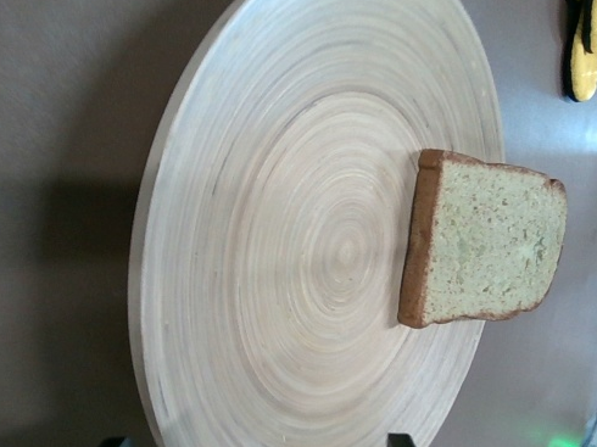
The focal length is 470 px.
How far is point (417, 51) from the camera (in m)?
0.261
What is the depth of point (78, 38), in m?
0.159
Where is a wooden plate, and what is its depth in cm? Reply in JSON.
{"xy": [279, 370], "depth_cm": 24.4}
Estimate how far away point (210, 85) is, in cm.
16.0
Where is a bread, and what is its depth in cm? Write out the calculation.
Location: (487, 221)
Opposite edges: (474, 318), (496, 164)
Apparent size = √((496 − 474)² + (318 − 164)²) = 156 px
Real size ≈ 10.6 cm
Distance = focal length × real size ÷ apparent size = 470 × 10.6 ÷ 156 = 31.9 cm
